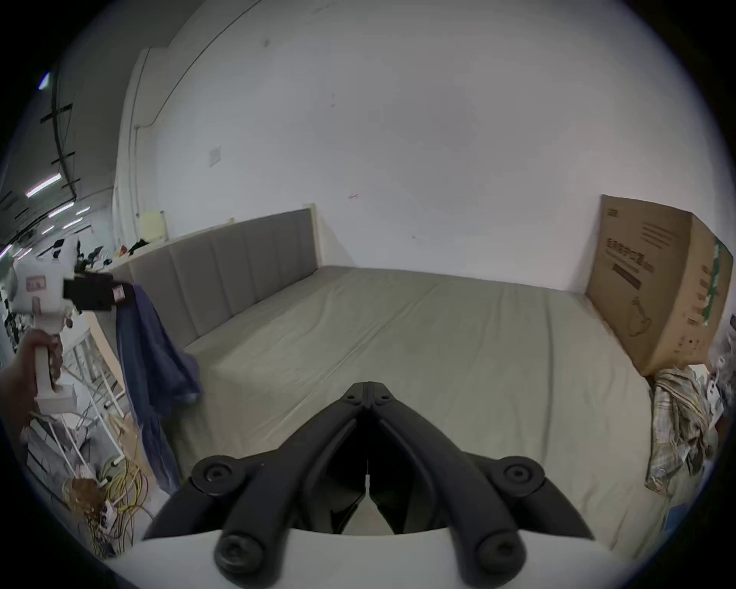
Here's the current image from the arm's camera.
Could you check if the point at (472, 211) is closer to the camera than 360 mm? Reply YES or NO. NO
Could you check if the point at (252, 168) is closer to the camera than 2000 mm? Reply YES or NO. YES
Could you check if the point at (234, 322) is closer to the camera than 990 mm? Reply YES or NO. YES
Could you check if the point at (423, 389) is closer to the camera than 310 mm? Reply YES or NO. NO
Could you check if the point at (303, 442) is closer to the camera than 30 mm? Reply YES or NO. NO
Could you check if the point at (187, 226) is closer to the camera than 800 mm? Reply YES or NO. NO
